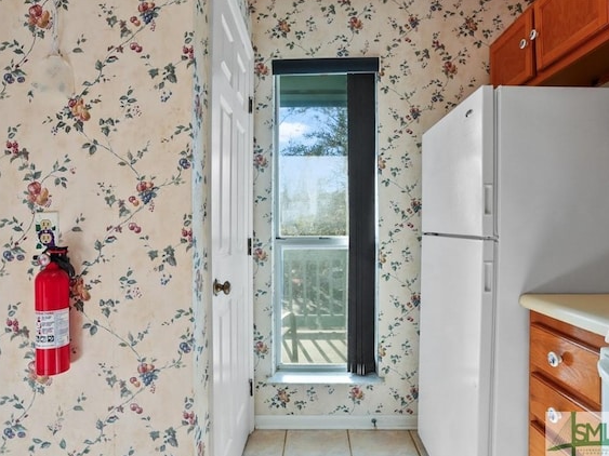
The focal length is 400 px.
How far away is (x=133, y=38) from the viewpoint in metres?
1.22

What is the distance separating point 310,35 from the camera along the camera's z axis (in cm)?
221

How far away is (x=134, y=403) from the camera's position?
1.24 metres

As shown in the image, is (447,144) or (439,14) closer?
(447,144)

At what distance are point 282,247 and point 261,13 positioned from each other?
4.33 ft

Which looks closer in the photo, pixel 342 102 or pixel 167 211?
pixel 167 211

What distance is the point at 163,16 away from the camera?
121 cm

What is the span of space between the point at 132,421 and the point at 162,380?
165 millimetres

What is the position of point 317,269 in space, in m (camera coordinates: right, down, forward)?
(0.08, 0.24, 2.33)

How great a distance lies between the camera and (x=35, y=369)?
126 centimetres

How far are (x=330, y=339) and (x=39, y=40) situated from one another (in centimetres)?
194

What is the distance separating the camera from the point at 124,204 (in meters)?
1.23

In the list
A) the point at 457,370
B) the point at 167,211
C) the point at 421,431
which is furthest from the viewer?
the point at 421,431

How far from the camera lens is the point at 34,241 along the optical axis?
1.26 metres

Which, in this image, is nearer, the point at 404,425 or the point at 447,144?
the point at 447,144

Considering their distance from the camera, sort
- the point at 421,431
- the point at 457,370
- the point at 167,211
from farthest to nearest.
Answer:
the point at 421,431
the point at 457,370
the point at 167,211

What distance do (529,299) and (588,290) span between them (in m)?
0.24

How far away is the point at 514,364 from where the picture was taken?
4.35 feet

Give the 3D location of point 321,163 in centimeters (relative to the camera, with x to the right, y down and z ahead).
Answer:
(10, -38, 231)

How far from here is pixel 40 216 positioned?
4.08 feet

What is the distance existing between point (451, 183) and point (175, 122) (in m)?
1.08

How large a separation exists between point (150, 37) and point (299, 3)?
126 cm

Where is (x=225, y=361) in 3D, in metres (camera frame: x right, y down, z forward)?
(-0.31, 0.53, 1.58)
